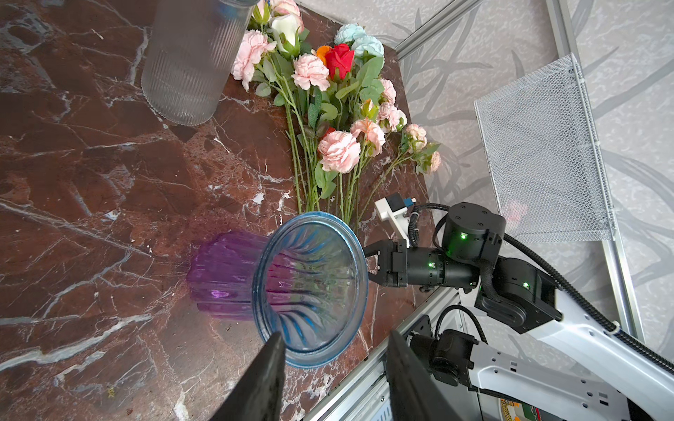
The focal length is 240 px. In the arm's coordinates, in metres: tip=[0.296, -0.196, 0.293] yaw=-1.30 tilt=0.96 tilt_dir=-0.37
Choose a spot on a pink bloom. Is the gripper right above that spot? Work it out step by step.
Pink bloom: at (338, 146)
Where the gripper would land: (263, 323)
Gap right in the image: about 0.175 m
Gap up in the image: about 0.223 m
Image right, in the arm's axes = (cos(yaw), sin(yaw)) = (cos(-1.30), sin(-1.30)) = (0.267, -0.964)
Image up, in the arm's axes = (-sin(yaw), cos(yaw)) = (0.964, 0.267)
Move = gap right * image right + gap up * image up = 0.175 * (0.267, -0.964) + 0.223 * (0.964, 0.267) = (0.262, -0.109) m
New position = tip + move = (0.296, -0.196) + (0.262, -0.109) = (0.558, -0.305) m
Distance to move = sqrt(0.262^2 + (-0.109)^2) = 0.284 m
Lined up (within 0.02 m)? 0.284 >= 0.02, so no
